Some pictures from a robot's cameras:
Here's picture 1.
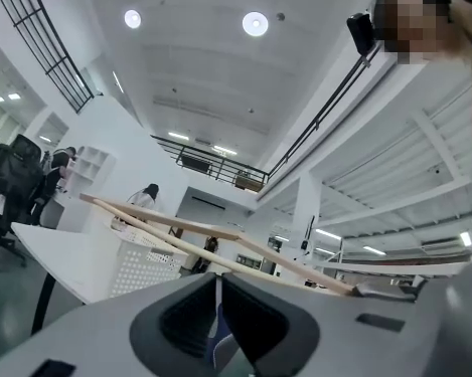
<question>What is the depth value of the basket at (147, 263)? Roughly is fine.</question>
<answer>0.3 meters</answer>
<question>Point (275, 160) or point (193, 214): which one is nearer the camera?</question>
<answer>point (193, 214)</answer>
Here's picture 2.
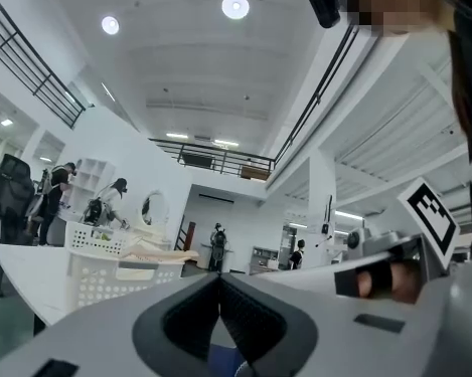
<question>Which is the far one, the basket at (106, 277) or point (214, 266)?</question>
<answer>point (214, 266)</answer>
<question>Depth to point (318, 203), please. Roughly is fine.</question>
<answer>1.7 meters</answer>
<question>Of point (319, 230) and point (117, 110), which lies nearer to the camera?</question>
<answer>point (319, 230)</answer>
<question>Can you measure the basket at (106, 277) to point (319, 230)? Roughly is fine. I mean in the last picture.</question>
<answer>1.8 meters</answer>
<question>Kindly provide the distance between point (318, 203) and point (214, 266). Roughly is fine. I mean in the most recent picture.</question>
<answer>3.7 meters</answer>
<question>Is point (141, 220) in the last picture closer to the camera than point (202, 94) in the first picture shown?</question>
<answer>yes</answer>
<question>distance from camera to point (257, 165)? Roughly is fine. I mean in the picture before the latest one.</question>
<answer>7.8 meters</answer>
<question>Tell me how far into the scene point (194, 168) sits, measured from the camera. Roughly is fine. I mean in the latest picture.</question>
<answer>4.2 meters</answer>
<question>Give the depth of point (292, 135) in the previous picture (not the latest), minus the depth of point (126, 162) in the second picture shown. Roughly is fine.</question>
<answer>2.1 meters</answer>
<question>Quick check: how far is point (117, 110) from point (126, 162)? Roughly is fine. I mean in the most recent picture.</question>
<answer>4.1 meters</answer>
